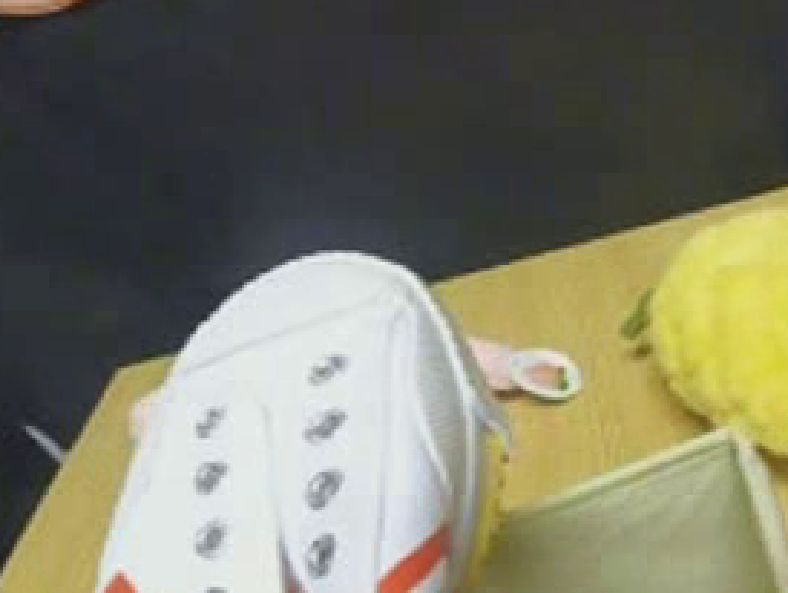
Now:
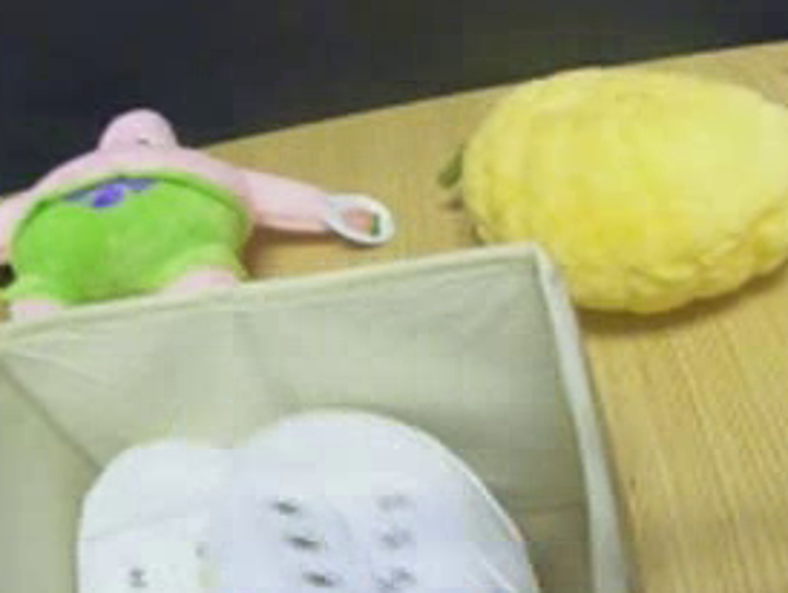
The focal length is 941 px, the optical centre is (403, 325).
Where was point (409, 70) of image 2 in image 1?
[571, 210]
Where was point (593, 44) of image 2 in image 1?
[747, 166]
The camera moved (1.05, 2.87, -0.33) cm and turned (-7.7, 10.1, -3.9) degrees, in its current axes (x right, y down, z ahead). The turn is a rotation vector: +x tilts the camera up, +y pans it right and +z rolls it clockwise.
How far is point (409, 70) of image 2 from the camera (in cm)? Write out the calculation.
Same point in image 1: (571, 210)
Lens distortion: too large to triangulate
Depth by eye: about 79.0 cm
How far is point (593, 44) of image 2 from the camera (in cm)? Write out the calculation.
Same point in image 1: (747, 166)
Lens distortion: too large to triangulate
Depth by eye: about 77.1 cm
